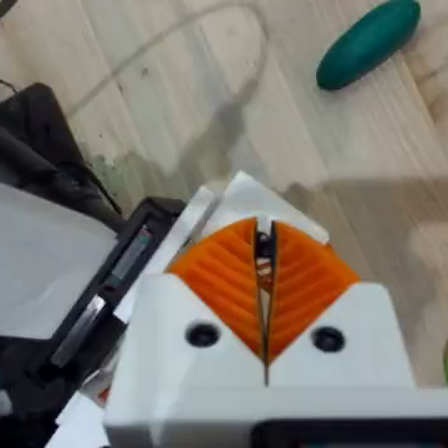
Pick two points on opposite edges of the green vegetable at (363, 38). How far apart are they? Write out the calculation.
Real size: about 3.6 cm
Edge pixels: (352, 25), (383, 62)
Size in pixels = sqrt((383 - 352)^2 + (62 - 25)^2) = 48 px
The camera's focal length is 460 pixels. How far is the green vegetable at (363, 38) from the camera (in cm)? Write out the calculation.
Depth = focal length * real size / size in pixels = 460 * 3.6 / 48 = 34.5 cm
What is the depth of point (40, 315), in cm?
19.1
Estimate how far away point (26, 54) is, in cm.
42.5
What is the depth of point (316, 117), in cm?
37.8
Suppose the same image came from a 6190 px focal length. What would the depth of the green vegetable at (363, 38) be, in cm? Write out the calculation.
Depth = focal length * real size / size in pixels = 6190 * 3.6 / 48 = 464.2 cm
